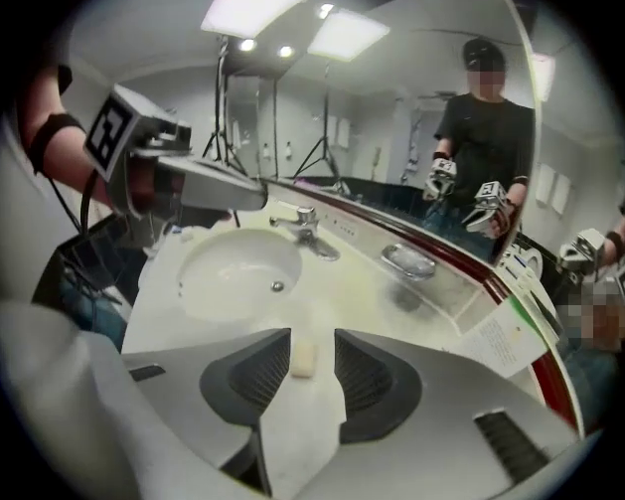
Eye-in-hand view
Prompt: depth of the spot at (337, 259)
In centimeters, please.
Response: 40.5 cm.

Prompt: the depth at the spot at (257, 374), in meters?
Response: 0.066 m.

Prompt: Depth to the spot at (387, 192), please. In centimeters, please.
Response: 181.8 cm.

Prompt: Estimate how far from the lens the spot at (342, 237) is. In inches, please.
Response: 19.2 in.

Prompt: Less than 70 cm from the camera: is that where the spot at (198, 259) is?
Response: Yes.

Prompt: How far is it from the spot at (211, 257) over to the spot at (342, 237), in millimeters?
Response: 461 mm.

